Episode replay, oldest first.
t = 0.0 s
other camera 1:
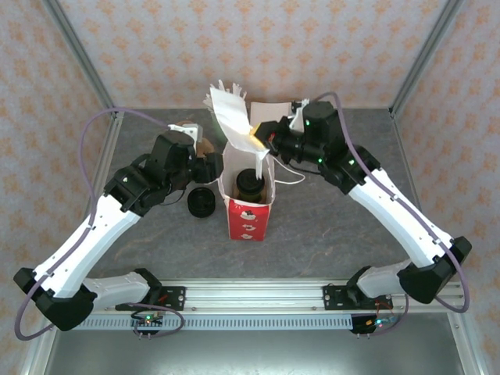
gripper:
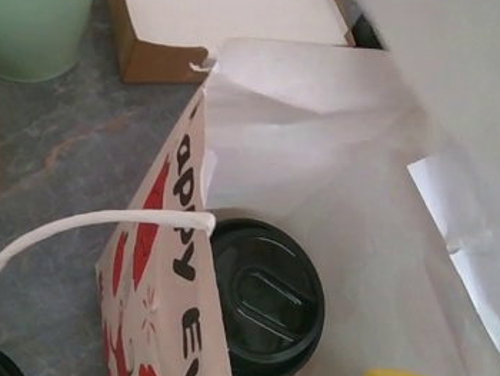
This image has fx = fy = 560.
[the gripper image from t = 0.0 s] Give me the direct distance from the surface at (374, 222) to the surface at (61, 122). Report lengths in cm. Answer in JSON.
{"value_cm": 27.1}
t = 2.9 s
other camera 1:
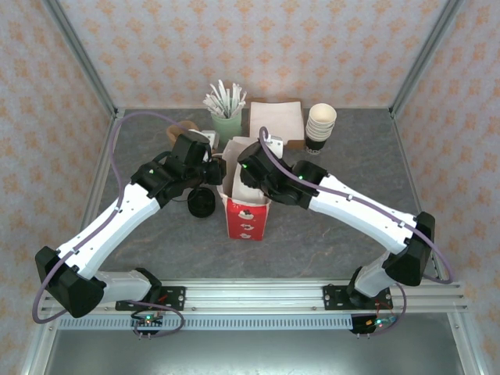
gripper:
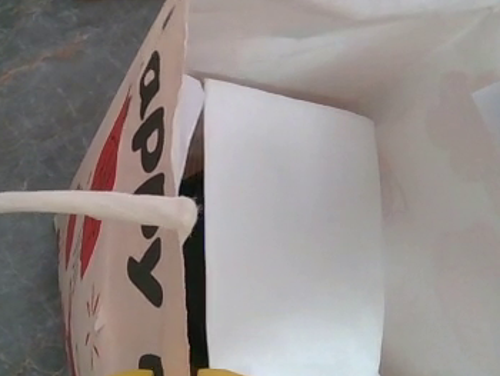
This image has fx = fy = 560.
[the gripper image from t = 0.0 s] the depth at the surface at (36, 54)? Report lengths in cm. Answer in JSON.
{"value_cm": 42.0}
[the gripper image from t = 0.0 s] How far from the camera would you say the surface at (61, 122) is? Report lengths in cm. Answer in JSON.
{"value_cm": 44.2}
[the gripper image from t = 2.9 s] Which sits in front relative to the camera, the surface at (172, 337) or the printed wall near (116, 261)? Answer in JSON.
{"value": "surface at (172, 337)"}
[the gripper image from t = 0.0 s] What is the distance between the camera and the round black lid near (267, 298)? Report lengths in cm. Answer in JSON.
{"value_cm": 29.9}
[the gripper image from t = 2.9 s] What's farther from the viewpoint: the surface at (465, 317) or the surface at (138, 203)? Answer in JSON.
{"value": "surface at (465, 317)"}
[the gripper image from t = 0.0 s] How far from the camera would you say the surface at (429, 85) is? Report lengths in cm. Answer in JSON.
{"value_cm": 22.9}
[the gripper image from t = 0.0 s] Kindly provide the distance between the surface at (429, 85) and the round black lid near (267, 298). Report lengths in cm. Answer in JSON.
{"value_cm": 13.4}
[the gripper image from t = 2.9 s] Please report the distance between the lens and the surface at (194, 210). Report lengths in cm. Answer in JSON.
{"value_cm": 8.5}
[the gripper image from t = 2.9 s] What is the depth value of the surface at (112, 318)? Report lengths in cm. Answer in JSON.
{"value_cm": 11.9}
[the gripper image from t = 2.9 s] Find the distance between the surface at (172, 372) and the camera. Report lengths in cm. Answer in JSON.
{"value_cm": 8.6}
